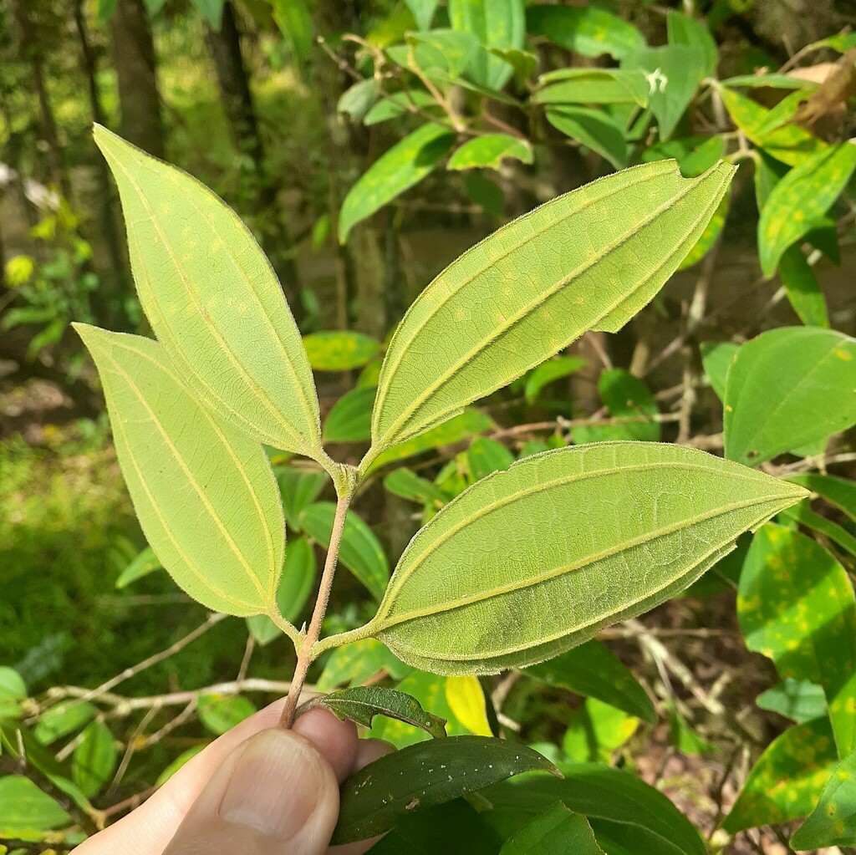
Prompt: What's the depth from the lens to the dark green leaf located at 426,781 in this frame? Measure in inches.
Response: The dark green leaf located at 426,781 sits about 5.8 in away.

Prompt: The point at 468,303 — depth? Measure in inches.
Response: I'd estimate 5.6 in.

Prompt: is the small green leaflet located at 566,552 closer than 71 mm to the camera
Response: No.

